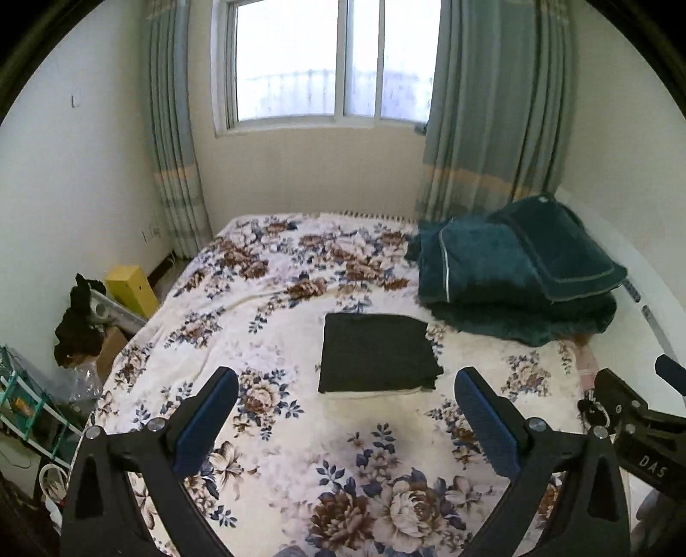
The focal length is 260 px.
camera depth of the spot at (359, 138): 1.30 meters
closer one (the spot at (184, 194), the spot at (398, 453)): The spot at (398, 453)
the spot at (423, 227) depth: 1.23 meters
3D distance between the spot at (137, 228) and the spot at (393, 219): 1.74 meters
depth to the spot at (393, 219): 1.35 meters
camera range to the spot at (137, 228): 1.41 meters
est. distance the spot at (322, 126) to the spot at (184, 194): 1.02 meters
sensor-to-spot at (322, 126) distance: 1.27 meters
